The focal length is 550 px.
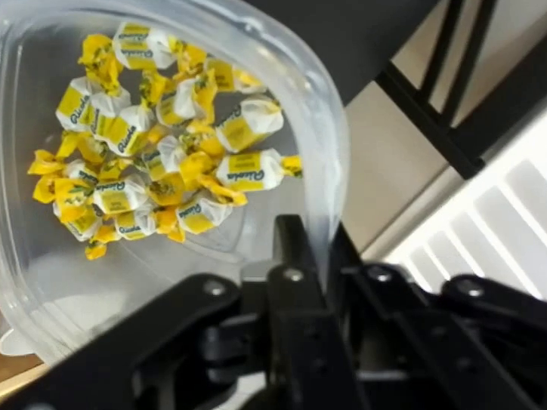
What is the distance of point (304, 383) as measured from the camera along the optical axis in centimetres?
8.6

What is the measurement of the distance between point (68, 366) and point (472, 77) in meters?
0.780

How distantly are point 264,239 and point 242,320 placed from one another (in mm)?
102

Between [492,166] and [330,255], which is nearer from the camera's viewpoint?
[330,255]

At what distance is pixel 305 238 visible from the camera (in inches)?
6.06

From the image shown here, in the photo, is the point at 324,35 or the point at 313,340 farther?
the point at 324,35

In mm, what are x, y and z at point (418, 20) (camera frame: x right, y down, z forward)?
(155, -201, 625)

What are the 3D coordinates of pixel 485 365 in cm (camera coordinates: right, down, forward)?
(3.4, 2.6, 9.4)

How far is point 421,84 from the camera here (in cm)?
79.2

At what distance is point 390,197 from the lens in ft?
3.573

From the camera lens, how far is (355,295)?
0.130 meters

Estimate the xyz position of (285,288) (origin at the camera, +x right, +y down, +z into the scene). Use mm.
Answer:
(2, 18, 124)

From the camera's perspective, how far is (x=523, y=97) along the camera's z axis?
28.92 inches

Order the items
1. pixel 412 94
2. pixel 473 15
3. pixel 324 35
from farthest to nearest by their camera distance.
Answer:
pixel 412 94 → pixel 473 15 → pixel 324 35

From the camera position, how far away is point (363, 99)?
3.243 ft

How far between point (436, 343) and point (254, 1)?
40.2 centimetres

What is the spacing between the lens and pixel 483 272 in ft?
3.097

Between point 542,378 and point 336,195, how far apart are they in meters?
0.067

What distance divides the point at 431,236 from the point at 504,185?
0.217 metres

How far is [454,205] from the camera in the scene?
3.121 ft

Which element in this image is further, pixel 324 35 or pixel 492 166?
pixel 492 166

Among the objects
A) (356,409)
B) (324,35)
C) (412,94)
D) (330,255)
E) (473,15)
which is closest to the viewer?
(356,409)

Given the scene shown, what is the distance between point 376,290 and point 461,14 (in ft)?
2.265
